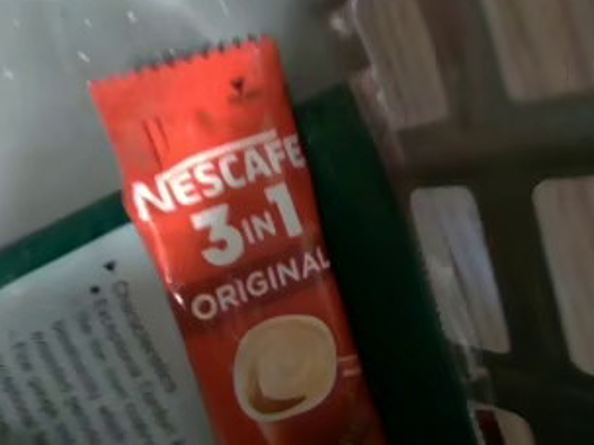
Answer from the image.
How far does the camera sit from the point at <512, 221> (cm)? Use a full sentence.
The distance between the lens and the point at <512, 221> is 8.9 cm.
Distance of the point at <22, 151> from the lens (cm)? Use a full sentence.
The distance between the lens and the point at <22, 151> is 9.2 cm.
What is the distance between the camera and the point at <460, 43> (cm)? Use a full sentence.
From the lens, the point at <460, 43> is about 8.7 cm away.
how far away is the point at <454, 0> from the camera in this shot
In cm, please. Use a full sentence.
In this image, the depth of the point at <454, 0> is roughly 8.5 cm.
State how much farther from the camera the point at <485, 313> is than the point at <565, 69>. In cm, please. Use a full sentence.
The difference in camera distance, the point at <485, 313> minus the point at <565, 69>, is 2.2 cm.
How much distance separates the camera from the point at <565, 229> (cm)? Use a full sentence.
The estimated depth of the point at <565, 229> from the camera is 8.3 cm.
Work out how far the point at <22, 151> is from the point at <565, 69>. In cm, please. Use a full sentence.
In the real scene, the point at <22, 151> and the point at <565, 69> are separated by 7.3 cm, point to point.
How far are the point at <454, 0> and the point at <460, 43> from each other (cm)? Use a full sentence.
Going straight from the point at <454, 0> to the point at <460, 43> covers 0.5 cm.
